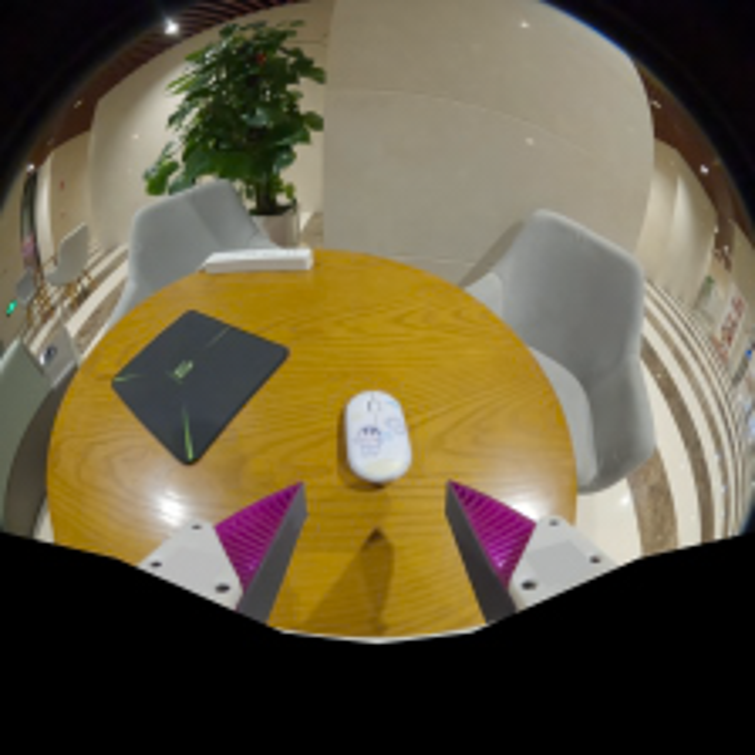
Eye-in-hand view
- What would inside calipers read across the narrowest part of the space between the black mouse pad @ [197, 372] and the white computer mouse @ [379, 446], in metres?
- ~0.119 m
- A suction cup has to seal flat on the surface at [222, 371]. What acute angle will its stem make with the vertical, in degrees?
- ~1°
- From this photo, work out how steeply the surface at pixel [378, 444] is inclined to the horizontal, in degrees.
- ~1°
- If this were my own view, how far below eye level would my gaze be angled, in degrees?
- ~47°
